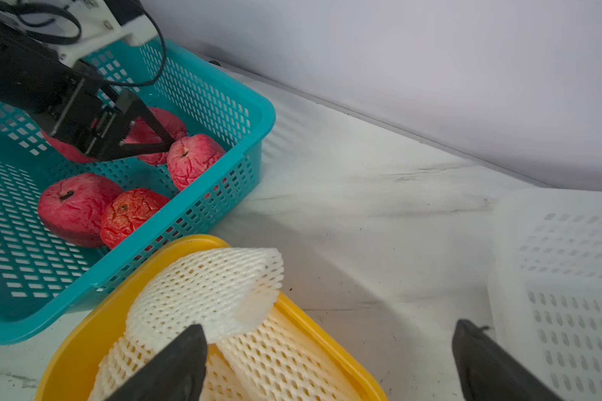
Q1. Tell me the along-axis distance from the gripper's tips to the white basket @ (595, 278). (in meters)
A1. 0.13 meters

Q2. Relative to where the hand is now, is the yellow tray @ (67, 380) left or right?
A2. Left

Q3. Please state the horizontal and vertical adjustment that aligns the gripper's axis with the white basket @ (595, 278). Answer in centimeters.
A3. 26 centimeters to the right / 10 centimeters down

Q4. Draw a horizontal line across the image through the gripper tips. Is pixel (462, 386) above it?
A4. No

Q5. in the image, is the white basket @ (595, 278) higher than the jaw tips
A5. Yes

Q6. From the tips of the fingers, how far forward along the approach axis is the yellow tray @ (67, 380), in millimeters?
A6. 51 millimeters

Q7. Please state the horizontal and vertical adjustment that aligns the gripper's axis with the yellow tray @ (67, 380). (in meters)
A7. 0.20 meters to the left / 0.12 meters down

